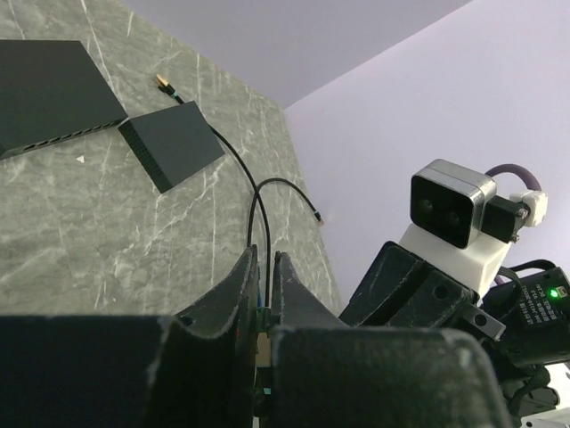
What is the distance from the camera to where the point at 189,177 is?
20.77 inches

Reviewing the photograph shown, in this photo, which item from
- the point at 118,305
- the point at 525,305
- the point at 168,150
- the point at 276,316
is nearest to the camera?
the point at 276,316

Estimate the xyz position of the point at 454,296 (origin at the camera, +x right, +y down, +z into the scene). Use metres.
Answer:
(0.090, 0.042, 0.182)

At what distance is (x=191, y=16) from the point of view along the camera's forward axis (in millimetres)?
601

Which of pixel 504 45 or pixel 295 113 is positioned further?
pixel 295 113

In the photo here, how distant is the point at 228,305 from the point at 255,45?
28.96 inches

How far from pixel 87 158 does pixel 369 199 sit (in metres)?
0.637

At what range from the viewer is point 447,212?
197 mm

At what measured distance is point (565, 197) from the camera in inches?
26.36

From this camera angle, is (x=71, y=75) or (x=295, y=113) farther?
(x=295, y=113)

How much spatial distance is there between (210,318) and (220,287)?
0.024 metres

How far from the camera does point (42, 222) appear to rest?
0.324m

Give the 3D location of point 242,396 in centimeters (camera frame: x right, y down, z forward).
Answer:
(-0.8, 3.5, 6.7)

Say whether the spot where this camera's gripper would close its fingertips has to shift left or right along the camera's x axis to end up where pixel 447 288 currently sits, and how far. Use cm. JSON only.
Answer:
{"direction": "right", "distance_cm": 9.5}

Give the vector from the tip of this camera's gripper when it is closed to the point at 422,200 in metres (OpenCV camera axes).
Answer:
(0.089, -0.027, 0.058)

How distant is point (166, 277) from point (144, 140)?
0.573 feet

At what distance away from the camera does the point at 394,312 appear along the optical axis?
0.196 meters

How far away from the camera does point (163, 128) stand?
1.569ft

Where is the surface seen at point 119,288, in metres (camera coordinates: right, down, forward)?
(-0.174, 0.076, 0.368)

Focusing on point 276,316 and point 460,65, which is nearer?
point 276,316

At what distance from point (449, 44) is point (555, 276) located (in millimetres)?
737

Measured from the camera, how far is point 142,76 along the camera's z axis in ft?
1.699

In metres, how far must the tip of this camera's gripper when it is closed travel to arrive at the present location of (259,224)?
0.504

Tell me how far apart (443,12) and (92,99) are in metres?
0.782

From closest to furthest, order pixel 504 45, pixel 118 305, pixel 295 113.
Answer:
pixel 118 305 → pixel 504 45 → pixel 295 113

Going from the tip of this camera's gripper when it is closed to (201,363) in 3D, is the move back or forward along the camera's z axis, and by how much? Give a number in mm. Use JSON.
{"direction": "back", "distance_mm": 103}

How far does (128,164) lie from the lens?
437 mm
